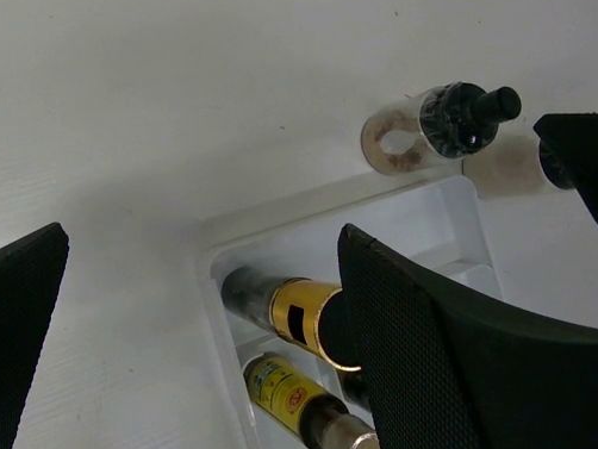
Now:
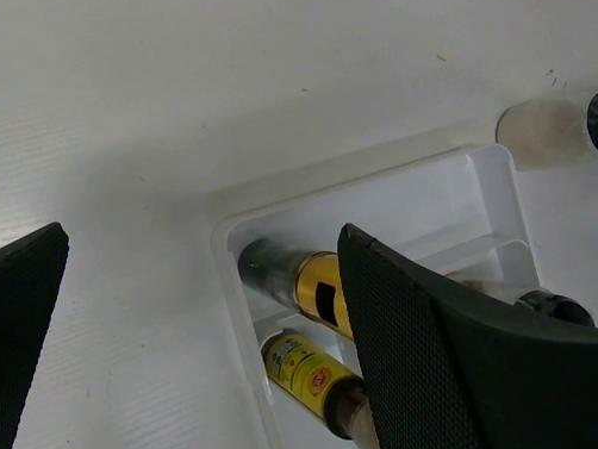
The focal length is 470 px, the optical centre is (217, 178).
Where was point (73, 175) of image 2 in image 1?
[66, 208]
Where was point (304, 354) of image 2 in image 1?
[283, 375]
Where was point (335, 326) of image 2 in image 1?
[305, 346]
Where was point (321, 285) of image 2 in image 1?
[292, 307]
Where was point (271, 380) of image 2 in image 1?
[252, 401]
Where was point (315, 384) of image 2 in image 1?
[291, 402]
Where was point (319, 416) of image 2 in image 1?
[296, 433]
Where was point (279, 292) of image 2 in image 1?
[258, 316]
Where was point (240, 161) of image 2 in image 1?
[222, 194]
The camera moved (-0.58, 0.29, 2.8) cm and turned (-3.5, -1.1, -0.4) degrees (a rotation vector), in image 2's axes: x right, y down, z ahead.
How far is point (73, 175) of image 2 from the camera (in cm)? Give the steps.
Same point in image 1: (66, 208)
Lens distortion: small
Corrected for the turn = (66, 208) rotated by (3.5, 1.1, 0.4) degrees = (76, 178)
Shift in x = 76 - 73 = 3 px, too small to triangulate
Estimated depth ≈ 34.7 cm
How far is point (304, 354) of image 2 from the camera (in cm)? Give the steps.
Same point in image 1: (283, 375)
Lens distortion: small
Corrected for the turn = (283, 375) rotated by (3.5, 1.1, 0.4) degrees = (289, 343)
Shift in x = 289 - 304 = -15 px
Pixels from centre = 289 - 217 = 72 px
Depth = (focal length · move right - pixels from centre · move ahead) / shift = (470 · (-0.58) - 72 · 2.8) / (-15) = (-272.6 - 201.6) / (-15) = -474.2 / (-15) = 31.6 cm
